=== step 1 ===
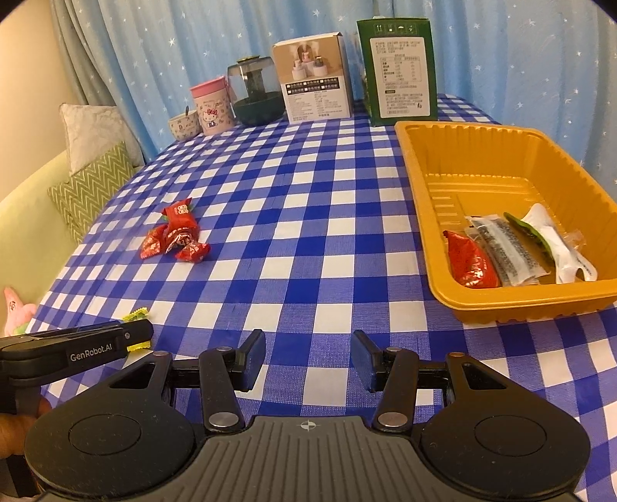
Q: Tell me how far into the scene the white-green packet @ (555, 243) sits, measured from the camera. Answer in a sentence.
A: It's 7.1 in away.
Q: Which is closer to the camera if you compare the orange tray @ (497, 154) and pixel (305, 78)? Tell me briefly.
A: The orange tray @ (497, 154), it seems.
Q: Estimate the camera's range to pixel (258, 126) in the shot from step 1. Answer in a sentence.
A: It's about 23.4 in away.
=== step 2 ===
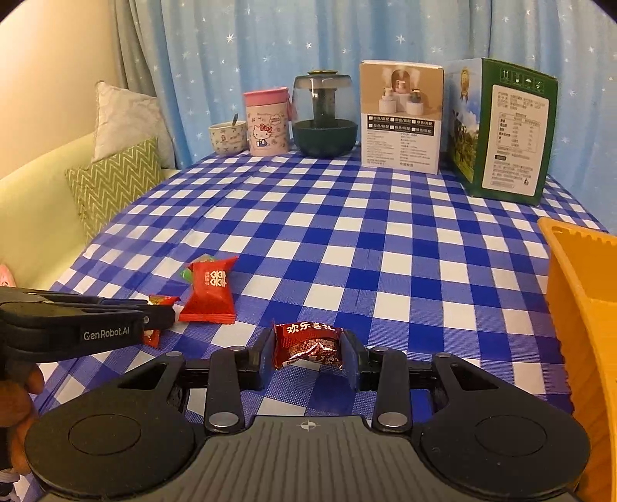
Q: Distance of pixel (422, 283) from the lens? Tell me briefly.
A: About 9.2 in.
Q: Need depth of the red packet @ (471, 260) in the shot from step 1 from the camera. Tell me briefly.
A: Roughly 7.0 in from the viewpoint.
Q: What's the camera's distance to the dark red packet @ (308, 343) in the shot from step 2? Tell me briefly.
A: 5.5 in or so.
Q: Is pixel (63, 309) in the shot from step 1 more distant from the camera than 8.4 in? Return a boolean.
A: true
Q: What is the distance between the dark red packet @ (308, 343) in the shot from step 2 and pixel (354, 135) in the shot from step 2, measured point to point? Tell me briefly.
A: Straight line: 18.2 in.
